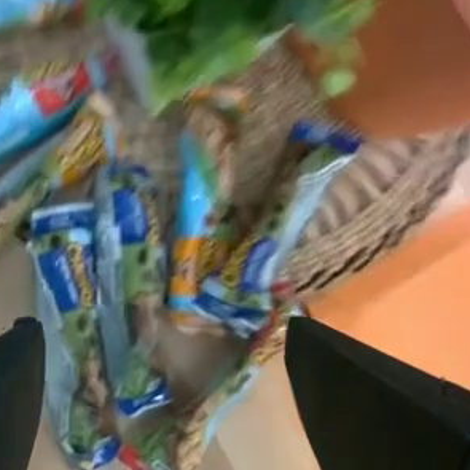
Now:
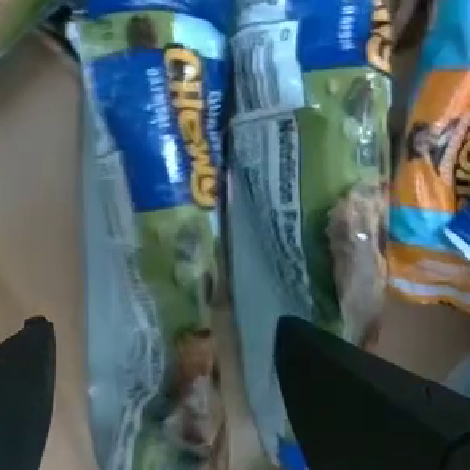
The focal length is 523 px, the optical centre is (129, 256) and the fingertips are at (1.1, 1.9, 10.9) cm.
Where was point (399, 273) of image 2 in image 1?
[180, 323]
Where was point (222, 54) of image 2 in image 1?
[90, 241]
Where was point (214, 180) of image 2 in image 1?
[91, 296]
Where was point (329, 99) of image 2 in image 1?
[131, 256]
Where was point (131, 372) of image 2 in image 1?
[65, 381]
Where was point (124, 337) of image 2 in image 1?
[60, 367]
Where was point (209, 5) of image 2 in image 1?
[83, 222]
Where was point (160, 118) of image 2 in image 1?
[66, 275]
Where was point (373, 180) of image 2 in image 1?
[152, 288]
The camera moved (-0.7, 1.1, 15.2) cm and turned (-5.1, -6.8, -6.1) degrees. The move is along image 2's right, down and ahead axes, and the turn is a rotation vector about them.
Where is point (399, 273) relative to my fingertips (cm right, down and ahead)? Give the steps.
Match in image 1: (180, 323)
Lens distortion: small
Corrected for the turn = (180, 323) rotated by (5.1, 6.8, 6.1) degrees = (238, 285)
Disparity in x = 238 − 399 = -161 px
Pixels from centre = 238 − 129 = 109 px
Depth = (focal length × move right − pixels from centre × move ahead) ÷ disparity = (523 × (-0.7) − 109 × 15.2) ÷ (-161) = (-366.1 − 1656.8) ÷ (-161) = -2022.9 ÷ (-161) = 12.6 cm
Right of the camera = (x − centre x) × depth ÷ focal length = (399 − 129) × 12.6 ÷ 523 = 6.5 cm
Down from the camera = (y − centre y) × depth ÷ focal length = (273 − 256) × 12.6 ÷ 523 = 0.4 cm
Offset = (right, down, depth) − fingertips = (6.5, 0.4, 12.6) − (1.1, 1.9, 10.9) = (5.4, -1.5, 1.7) cm
Would closing now pinch that exact spot? no
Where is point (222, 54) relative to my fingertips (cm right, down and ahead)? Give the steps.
Match in image 1: (90, 241)
Lens distortion: small
Corrected for the turn = (90, 241) rotated by (5.1, 6.8, 6.1) degrees = (156, 193)
Disparity in y = 193 − 54 = 139 px
Pixels from centre = 193 − 256 = -63 px
Depth = (focal length × move down − pixels from centre × move ahead) ÷ disparity = (523 × 1.1 − (-63) × 15.2) ÷ 139 = (575.3 − (-957.6)) ÷ 139 = 1532.9 ÷ 139 = 11.0 cm
Right of the camera = (x − centre x) × depth ÷ focal length = (222 − 129) × 11.0 ÷ 523 = 2.0 cm
Down from the camera = (y − centre y) × depth ÷ focal length = (54 − 256) × 11.0 ÷ 523 = -4.2 cm
Offset = (right, down, depth) − fingertips = (2.0, -4.2, 11.0) − (1.1, 1.9, 10.9) = (0.9, -6.1, 0.1) cm
Would closing now pinch that exact spot? no
